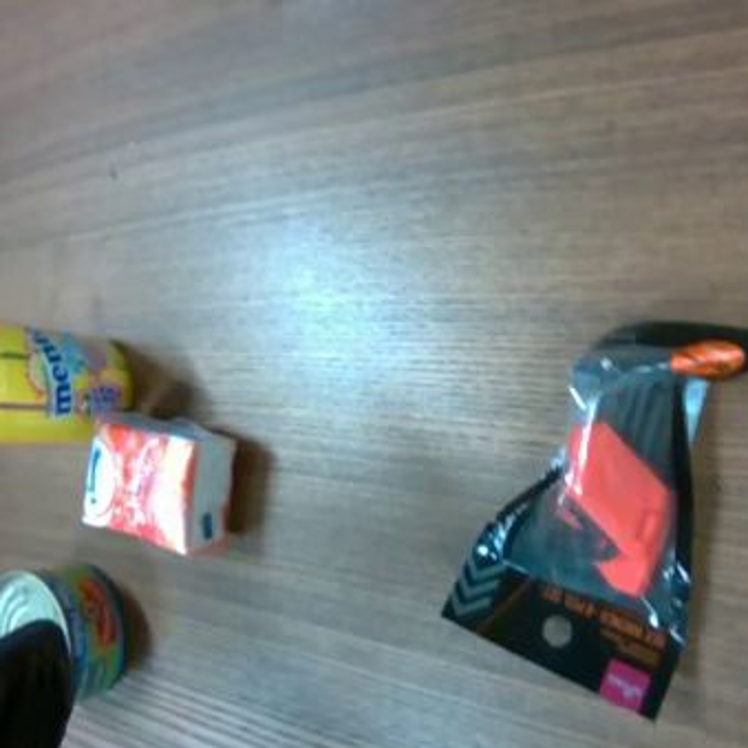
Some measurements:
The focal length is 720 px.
How far do the fingertips need to slide left or right to match up with the red packet in millimeters? Roughly is fine. Answer in JSON. Count right as positive.
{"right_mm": -113}

From the wrist camera, does the tin can seen at (62, 594) show up left or right of the gripper? Answer in JSON.
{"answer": "left"}

Please estimate how far the tin can seen at (62, 594) lies ahead of the gripper tips along its pointing axis. (in millimeters) Roughly is fine. Answer in JSON.
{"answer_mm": 204}

